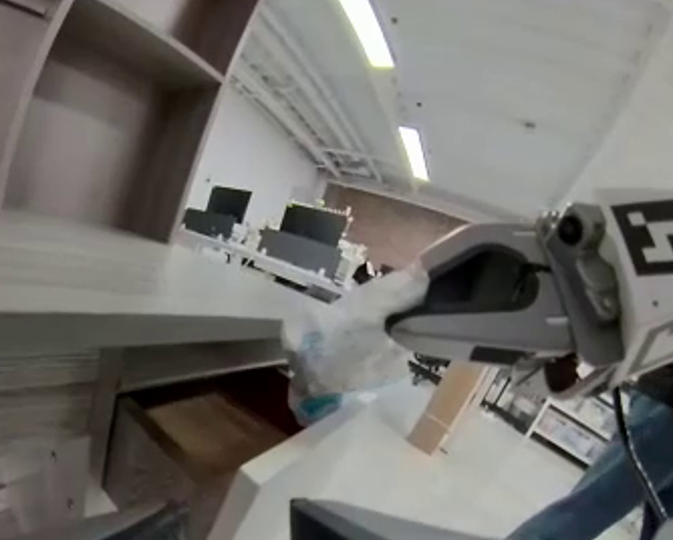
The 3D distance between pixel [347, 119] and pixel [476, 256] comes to 430.7 centimetres.
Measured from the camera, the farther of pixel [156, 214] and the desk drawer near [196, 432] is pixel [156, 214].
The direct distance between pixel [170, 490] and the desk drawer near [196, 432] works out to 11.7 centimetres.
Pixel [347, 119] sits 405.5 centimetres from the camera.
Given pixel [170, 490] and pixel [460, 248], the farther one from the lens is pixel [460, 248].
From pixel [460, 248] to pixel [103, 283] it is 19.9 centimetres.
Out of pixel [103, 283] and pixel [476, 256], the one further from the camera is pixel [476, 256].
